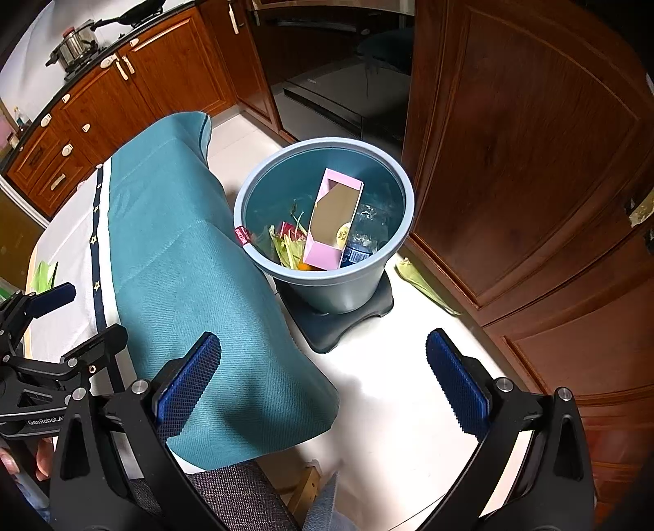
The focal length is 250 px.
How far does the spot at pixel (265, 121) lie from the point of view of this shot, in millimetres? 901
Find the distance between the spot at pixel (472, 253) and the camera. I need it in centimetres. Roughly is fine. 42
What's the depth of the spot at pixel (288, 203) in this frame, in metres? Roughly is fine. 0.42
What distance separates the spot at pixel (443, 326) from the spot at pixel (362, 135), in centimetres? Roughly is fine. 52
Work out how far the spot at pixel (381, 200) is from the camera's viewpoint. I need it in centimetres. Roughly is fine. 38
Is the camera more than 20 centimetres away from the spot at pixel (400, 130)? Yes
